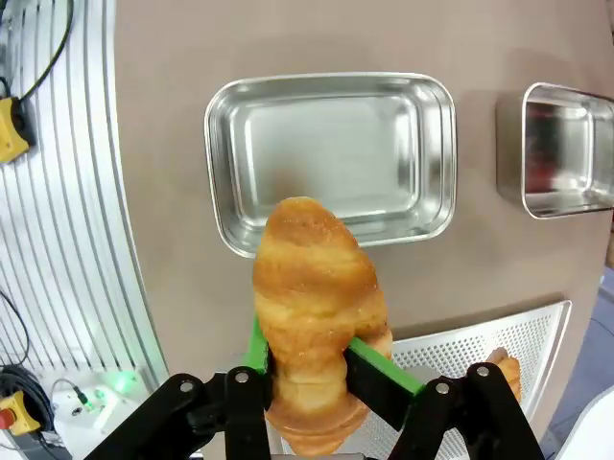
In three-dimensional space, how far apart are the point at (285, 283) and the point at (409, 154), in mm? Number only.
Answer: 229
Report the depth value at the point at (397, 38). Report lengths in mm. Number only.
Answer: 270
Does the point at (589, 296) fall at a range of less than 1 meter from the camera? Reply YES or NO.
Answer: YES
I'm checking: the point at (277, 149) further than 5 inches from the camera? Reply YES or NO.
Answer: YES
